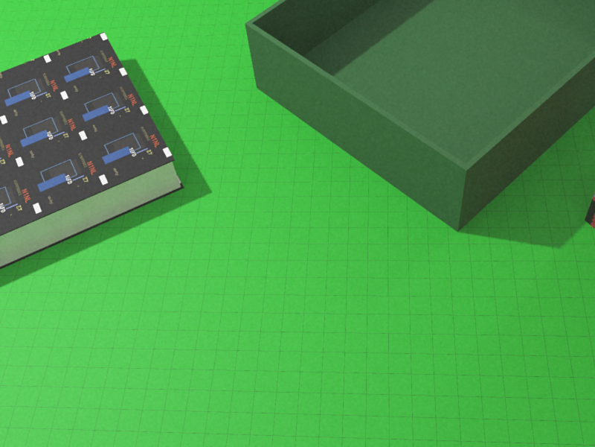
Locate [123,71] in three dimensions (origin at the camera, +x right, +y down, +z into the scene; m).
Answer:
(-0.140, -0.122, 0.616)

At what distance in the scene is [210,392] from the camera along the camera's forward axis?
48.3 centimetres

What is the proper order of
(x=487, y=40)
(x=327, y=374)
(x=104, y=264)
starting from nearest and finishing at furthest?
(x=327, y=374) < (x=104, y=264) < (x=487, y=40)

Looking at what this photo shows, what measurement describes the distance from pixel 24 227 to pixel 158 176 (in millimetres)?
101

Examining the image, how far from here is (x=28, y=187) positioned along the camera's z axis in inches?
21.78

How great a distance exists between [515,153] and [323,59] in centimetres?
19.8

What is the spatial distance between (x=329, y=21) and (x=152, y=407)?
1.163 feet

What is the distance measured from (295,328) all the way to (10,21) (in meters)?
0.433

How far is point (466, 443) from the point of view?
17.72 inches

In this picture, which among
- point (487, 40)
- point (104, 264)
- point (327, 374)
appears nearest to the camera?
point (327, 374)

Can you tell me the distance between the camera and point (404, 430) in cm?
45.8

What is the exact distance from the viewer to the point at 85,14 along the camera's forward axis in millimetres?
717

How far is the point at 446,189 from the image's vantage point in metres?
0.514

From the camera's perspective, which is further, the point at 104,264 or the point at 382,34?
the point at 382,34

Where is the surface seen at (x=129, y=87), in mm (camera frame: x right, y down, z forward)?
(-134, -108, 605)

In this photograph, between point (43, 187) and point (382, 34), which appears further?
point (382, 34)

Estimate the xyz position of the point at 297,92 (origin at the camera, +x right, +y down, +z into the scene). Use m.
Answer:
(0.000, -0.101, 0.590)

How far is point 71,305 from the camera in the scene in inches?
20.90

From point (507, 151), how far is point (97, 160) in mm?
293

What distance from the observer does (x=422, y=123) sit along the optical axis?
23.45 inches

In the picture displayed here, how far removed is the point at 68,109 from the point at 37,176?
0.067 m

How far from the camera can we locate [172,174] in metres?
0.569

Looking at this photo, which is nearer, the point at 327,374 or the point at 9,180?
the point at 327,374
